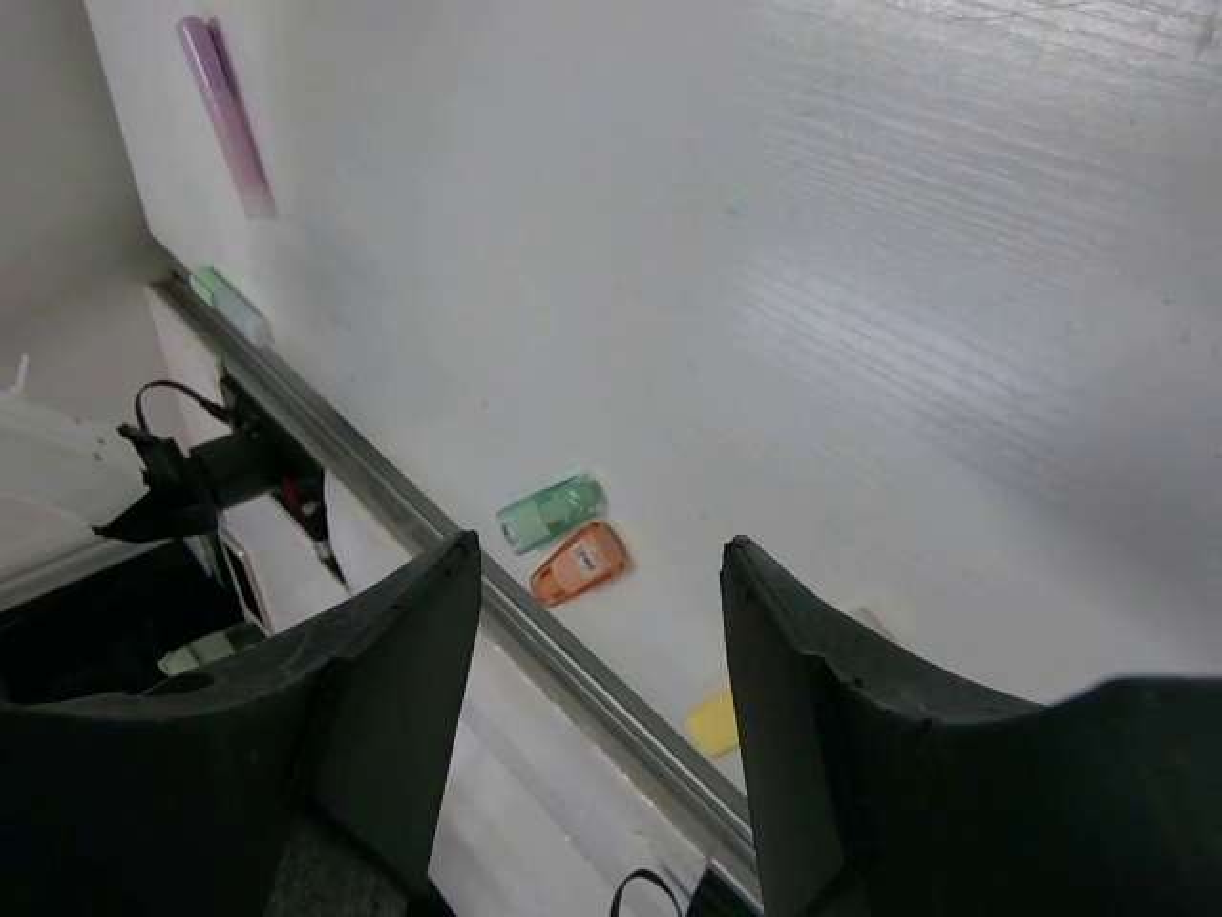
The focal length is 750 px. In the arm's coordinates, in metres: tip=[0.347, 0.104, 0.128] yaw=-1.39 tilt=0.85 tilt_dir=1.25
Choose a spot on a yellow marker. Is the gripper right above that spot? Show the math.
Yellow marker: at (711, 725)
Going straight down, the gripper lands at: (883, 387)
Error right in the image: about -0.043 m
Error up in the image: about -0.167 m
Image right, in the arm's axes = (cos(yaw), sin(yaw)) = (cos(-1.39), sin(-1.39)) = (0.180, -0.984)
Image up, in the arm's axes = (-sin(yaw), cos(yaw)) = (0.984, 0.180)
Move = error right * image right + error up * image up = -0.043 * (0.180, -0.984) + (-0.167) * (0.984, 0.180) = (-0.172, 0.012) m
Goal = tip + move = (0.347, 0.104) + (-0.172, 0.012) = (0.175, 0.116) m
Length of the move = sqrt((-0.172)^2 + 0.012^2) = 0.172 m
Lined up (within 0.02 m)? 0.172 >= 0.02, so no
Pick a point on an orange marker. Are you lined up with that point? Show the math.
Orange marker: at (592, 558)
Going straight down, the gripper lands at: (883, 387)
Error right in the image: about -0.118 m
Error up in the image: about -0.120 m
Image right, in the arm's axes = (cos(yaw), sin(yaw)) = (cos(-1.39), sin(-1.39)) = (0.180, -0.984)
Image up, in the arm's axes = (-sin(yaw), cos(yaw)) = (0.984, 0.180)
Move = error right * image right + error up * image up = -0.118 * (0.180, -0.984) + (-0.120) * (0.984, 0.180) = (-0.139, 0.095) m
Goal = tip + move = (0.347, 0.104) + (-0.139, 0.095) = (0.208, 0.199) m
Length of the move = sqrt((-0.139)^2 + 0.095^2) = 0.168 m
Lined up (within 0.02 m)? 0.168 >= 0.02, so no
